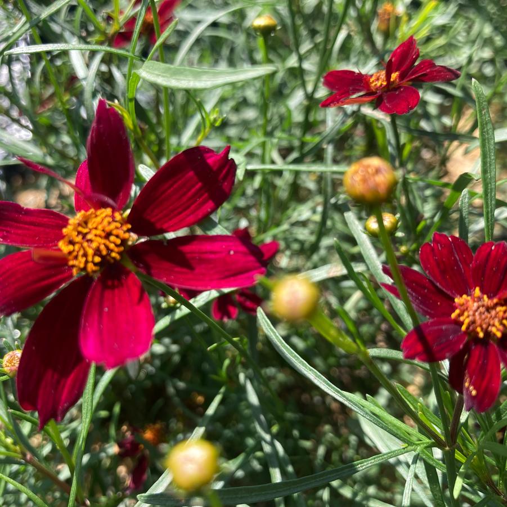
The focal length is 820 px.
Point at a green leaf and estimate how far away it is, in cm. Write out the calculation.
Position in the image: (279, 487)
Opposite edges: (144, 502), (414, 448)
Apparent span = sqrt((414 - 144)^2 + (502 - 448)^2) = 275 px
True span: about 4.3 cm
Depth = focal length * true span / apparent span = 820 * 4.3 / 275 = 12.8 cm
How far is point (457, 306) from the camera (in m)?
0.134
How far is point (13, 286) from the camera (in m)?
0.133
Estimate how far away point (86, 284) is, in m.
0.136
